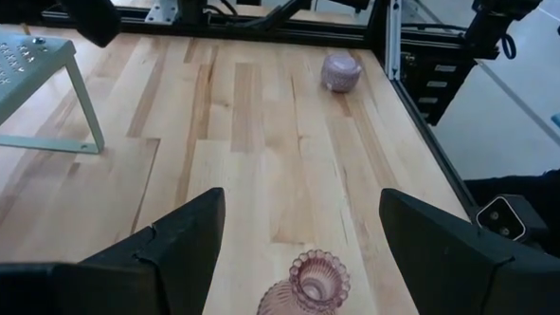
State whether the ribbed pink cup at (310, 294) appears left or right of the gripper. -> right
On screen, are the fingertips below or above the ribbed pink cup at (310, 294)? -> In the image, the fingertips are above the ribbed pink cup at (310, 294).
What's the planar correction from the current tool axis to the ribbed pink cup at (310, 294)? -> Move 0.011 m to the right and 0.095 m down.
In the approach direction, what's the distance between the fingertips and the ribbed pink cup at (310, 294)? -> It's 0.051 m.
